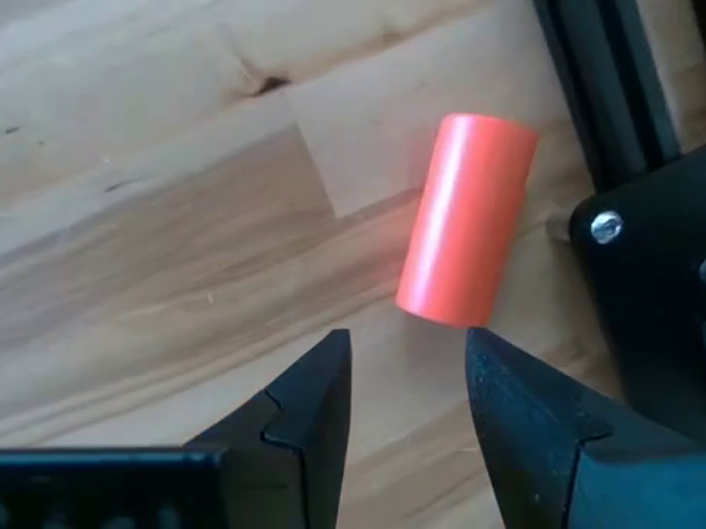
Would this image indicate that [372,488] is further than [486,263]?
Yes

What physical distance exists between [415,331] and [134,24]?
0.133 m

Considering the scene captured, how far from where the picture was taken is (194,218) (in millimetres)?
156

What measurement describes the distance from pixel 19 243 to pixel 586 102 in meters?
0.187

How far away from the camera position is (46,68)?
0.146 metres

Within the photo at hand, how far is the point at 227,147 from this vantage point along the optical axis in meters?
0.154

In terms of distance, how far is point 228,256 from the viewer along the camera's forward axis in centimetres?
15.8

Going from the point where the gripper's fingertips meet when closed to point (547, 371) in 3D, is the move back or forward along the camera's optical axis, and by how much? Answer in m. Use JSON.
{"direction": "back", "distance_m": 0.028}

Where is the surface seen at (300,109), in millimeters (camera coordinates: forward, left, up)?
(154, 17, 50)

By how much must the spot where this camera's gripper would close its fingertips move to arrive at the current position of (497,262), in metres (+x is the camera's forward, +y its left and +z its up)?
(0.043, -0.032, 0.020)

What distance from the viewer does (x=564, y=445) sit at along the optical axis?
2.41 inches

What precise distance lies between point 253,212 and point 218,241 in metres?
0.015

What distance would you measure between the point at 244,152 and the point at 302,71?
32 millimetres

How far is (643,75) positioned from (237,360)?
0.530 feet

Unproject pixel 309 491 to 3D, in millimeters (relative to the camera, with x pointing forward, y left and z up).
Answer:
(65, 6, -31)

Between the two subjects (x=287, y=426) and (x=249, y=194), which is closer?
(x=287, y=426)

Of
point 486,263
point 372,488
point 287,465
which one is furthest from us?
point 372,488

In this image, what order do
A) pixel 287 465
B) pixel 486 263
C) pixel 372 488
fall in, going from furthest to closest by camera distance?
pixel 372 488 > pixel 486 263 > pixel 287 465

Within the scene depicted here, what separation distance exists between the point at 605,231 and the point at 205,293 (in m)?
0.130

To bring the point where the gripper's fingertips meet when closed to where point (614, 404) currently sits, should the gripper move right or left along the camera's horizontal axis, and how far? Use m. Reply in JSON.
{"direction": "right", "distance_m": 0.024}

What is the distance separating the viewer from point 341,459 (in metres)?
0.089

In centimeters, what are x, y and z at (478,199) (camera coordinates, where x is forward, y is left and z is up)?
(14.4, -3.8, 2.0)

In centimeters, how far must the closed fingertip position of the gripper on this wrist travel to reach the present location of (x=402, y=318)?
5.8

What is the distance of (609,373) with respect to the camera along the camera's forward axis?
0.581 feet

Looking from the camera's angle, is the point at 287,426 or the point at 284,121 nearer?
the point at 287,426

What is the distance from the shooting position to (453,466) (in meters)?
0.176

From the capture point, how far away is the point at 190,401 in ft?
0.537
